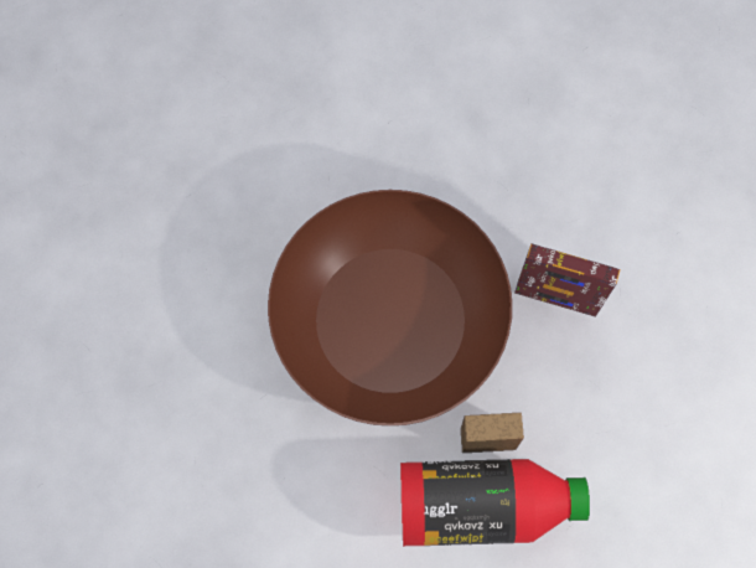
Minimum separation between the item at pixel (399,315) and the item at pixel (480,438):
9mm
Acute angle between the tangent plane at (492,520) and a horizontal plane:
32°
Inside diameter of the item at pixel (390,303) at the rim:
173mm
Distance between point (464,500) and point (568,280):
170mm
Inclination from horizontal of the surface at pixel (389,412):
50°
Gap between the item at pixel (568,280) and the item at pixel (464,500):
124mm
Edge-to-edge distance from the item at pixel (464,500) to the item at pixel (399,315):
26mm
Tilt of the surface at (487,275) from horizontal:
55°
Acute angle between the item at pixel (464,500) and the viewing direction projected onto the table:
89°
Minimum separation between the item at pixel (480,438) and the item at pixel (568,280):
98mm
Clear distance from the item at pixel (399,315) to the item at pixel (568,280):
9mm
